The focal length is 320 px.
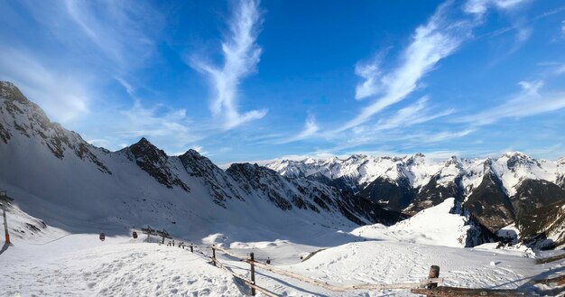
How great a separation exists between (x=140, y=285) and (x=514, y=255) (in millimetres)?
26408

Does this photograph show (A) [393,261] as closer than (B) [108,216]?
Yes

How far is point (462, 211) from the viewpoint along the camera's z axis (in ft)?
250

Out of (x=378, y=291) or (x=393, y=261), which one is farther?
(x=393, y=261)

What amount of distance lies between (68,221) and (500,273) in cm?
6635

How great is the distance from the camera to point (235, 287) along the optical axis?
568 inches

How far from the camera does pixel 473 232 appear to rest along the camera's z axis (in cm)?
6338

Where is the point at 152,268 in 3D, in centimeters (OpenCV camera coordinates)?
(-719, 666, 1778)

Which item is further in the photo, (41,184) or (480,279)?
(41,184)

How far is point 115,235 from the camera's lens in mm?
57188

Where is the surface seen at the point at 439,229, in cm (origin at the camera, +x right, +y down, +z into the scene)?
(3384, 1756, 6925)

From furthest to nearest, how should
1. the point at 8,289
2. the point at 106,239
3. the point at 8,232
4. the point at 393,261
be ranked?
1. the point at 106,239
2. the point at 8,232
3. the point at 393,261
4. the point at 8,289

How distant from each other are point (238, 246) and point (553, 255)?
63.6 meters

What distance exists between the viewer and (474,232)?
64125 mm

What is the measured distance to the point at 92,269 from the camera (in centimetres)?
1800

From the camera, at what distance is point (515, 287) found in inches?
621

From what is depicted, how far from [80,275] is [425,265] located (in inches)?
798

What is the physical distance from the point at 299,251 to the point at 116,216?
148 feet

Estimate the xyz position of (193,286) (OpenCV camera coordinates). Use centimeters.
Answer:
(-410, 637, 1478)

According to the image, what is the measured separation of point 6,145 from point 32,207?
100 feet

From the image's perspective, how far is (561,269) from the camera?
1797 centimetres

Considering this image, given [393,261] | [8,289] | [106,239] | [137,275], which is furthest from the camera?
[106,239]

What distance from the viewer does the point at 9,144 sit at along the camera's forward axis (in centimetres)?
7831
